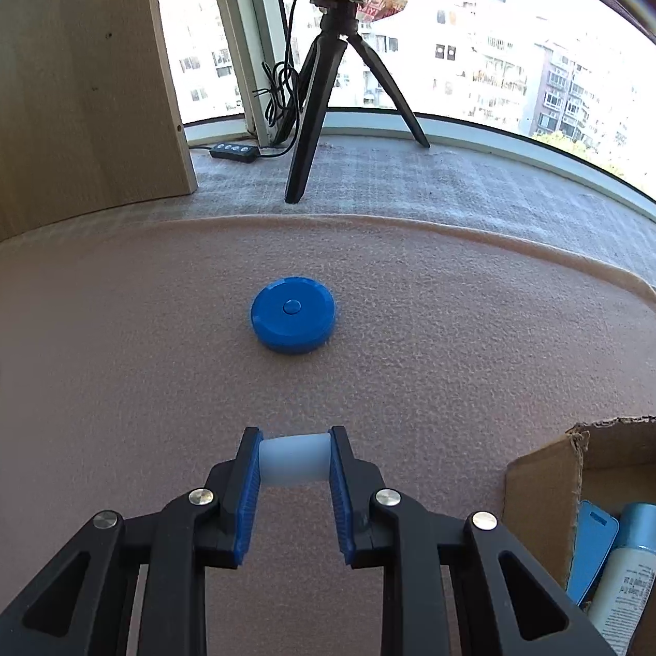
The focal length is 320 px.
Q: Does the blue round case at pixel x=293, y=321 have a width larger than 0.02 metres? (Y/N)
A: Y
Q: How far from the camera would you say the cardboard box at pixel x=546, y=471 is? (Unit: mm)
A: 93 millimetres
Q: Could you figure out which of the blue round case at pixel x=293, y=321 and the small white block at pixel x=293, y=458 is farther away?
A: the blue round case
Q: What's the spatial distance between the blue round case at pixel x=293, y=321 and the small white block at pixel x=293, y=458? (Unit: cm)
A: 8.9 centimetres
